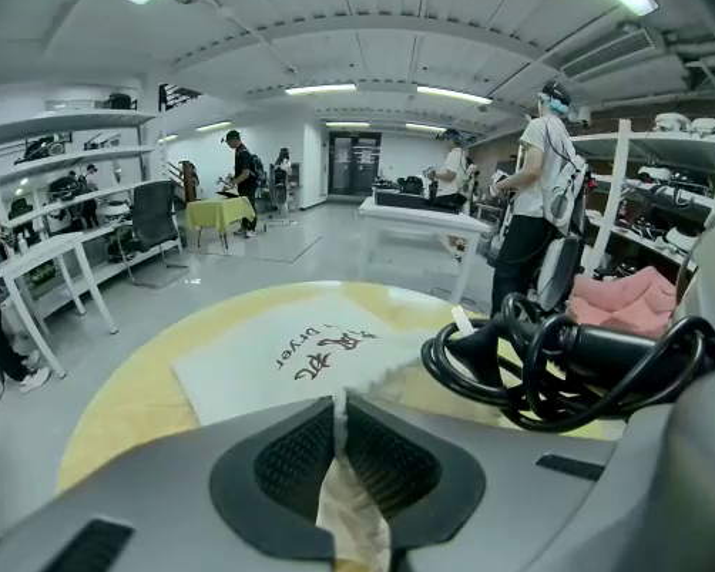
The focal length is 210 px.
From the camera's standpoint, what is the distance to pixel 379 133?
5148 millimetres

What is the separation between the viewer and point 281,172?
4439 millimetres

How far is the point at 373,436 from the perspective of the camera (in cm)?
7.9

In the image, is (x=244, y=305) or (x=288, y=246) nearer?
(x=244, y=305)

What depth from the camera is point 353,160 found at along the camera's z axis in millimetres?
5403

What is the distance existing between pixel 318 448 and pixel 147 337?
1752mm

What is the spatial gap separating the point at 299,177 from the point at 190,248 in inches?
129.58

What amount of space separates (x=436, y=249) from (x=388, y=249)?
0.911 feet

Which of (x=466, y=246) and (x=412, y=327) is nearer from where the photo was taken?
(x=412, y=327)

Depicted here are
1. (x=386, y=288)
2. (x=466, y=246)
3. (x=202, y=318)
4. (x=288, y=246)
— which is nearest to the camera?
(x=202, y=318)

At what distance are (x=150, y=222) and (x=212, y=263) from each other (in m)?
0.834

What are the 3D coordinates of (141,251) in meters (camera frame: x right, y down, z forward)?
(-1.967, -0.347, 1.417)

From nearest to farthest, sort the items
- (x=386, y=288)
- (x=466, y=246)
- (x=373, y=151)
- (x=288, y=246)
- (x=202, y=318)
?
1. (x=202, y=318)
2. (x=386, y=288)
3. (x=466, y=246)
4. (x=288, y=246)
5. (x=373, y=151)

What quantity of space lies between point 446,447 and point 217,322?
12.14 inches

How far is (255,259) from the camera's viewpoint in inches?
93.11

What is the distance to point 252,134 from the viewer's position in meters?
4.461

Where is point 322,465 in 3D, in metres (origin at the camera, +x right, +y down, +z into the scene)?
(-0.015, 0.088, 0.085)

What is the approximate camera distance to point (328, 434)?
0.299ft

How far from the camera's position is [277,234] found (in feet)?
10.825

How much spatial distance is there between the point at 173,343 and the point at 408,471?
29.8 cm

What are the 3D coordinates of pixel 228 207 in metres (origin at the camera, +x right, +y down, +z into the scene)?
(-1.677, -1.064, 2.461)

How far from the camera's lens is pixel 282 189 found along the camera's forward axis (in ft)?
14.862

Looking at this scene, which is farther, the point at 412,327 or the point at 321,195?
the point at 321,195
